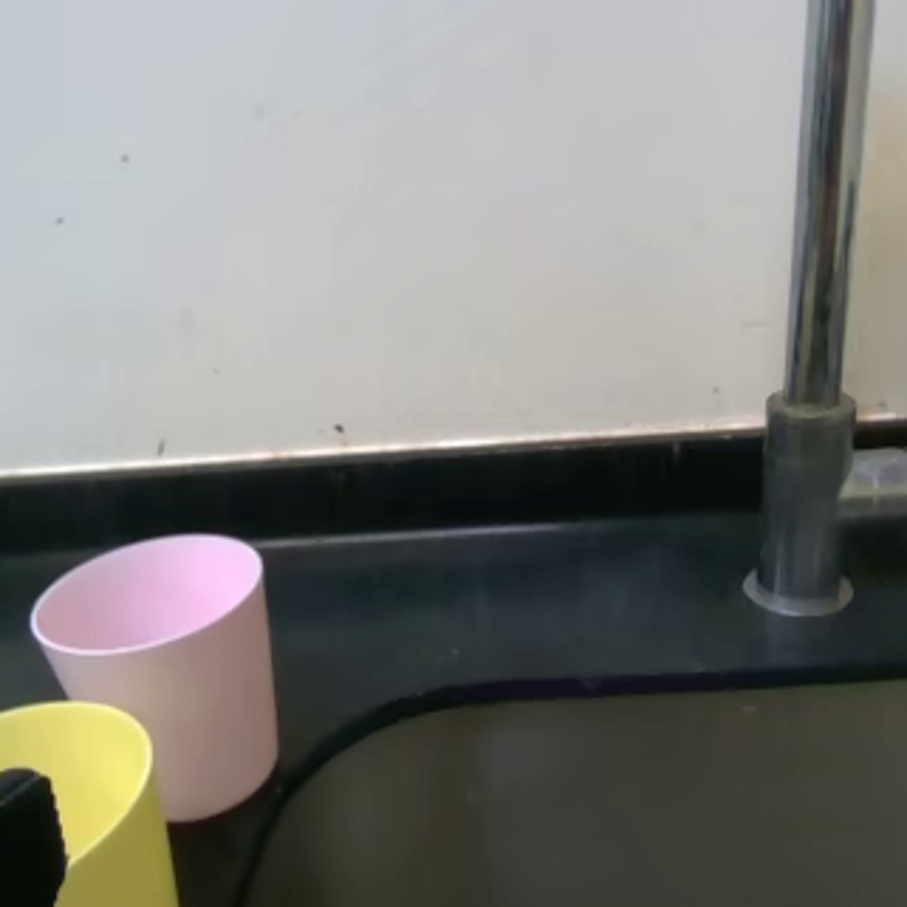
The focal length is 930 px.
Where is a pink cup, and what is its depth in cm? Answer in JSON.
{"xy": [162, 673], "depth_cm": 29.3}
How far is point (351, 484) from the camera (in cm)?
49.2
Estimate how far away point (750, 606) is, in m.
0.42
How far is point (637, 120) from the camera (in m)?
0.43
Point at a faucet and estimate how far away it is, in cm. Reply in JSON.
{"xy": [834, 484], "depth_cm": 38.5}
